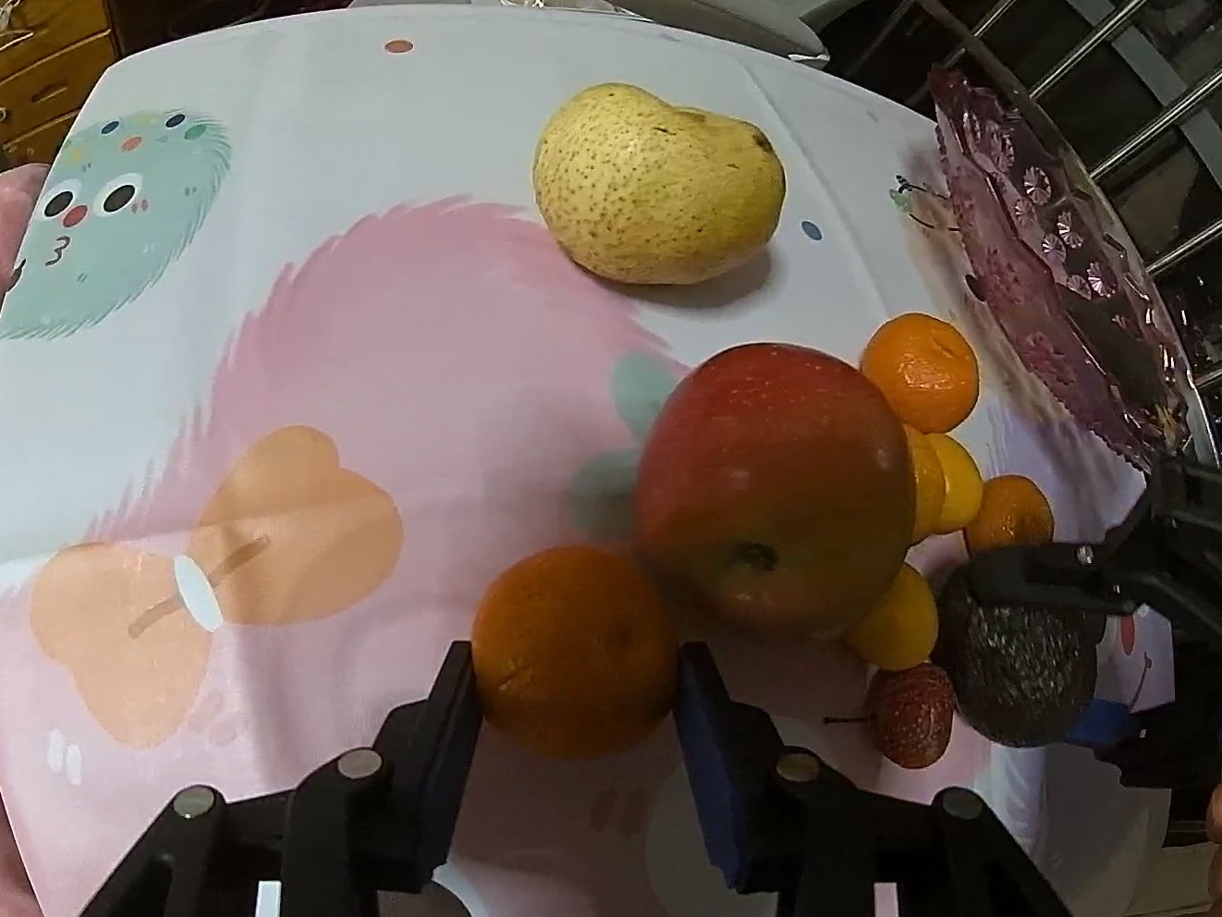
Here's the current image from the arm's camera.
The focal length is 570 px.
Edge to edge, how wide is the orange? Tell me briefly. -> Something like 4.2 centimeters.
Say how far the tablecloth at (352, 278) is from the orange at (573, 651). Tell me briefly. -> Close to 12.5 centimeters.
Say the depth of the apple. Tell me briefly. -> Approximately 10.5 centimeters.
Please report the distance between the lens and the tablecloth. Tell me briefly. -> 15.0 centimeters from the camera.
i need the depth for the orange
Tell me briefly. -> Looks like 10.5 centimeters.
